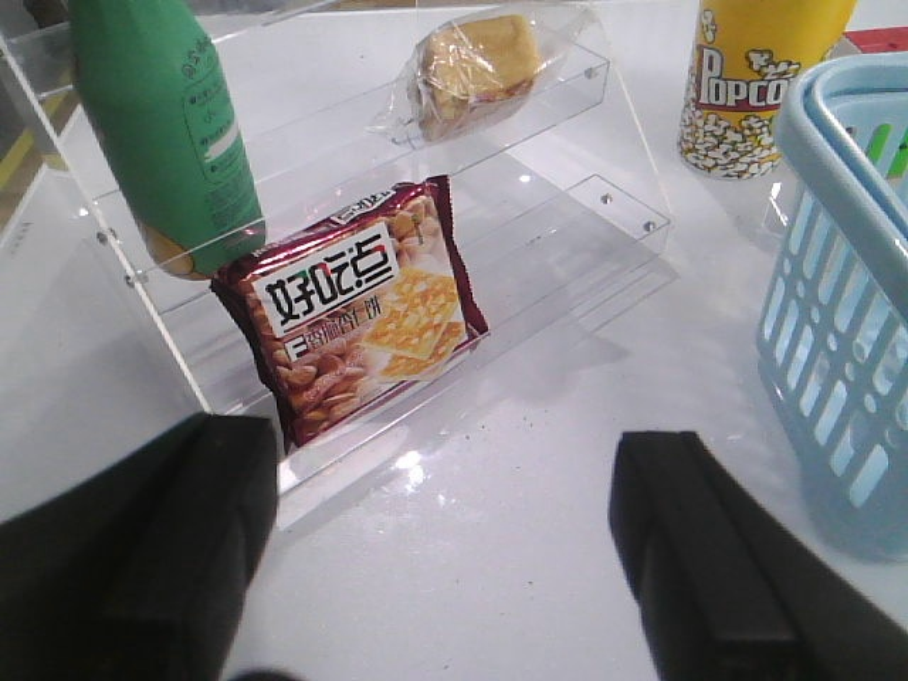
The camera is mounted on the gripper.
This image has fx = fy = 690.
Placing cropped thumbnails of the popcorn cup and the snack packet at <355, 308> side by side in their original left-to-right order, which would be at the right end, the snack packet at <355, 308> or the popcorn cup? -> The popcorn cup
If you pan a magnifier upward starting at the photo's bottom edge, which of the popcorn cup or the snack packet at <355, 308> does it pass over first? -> The snack packet
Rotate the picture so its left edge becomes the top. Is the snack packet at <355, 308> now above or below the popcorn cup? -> Above
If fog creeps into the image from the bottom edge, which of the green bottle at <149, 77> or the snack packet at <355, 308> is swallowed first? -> The snack packet
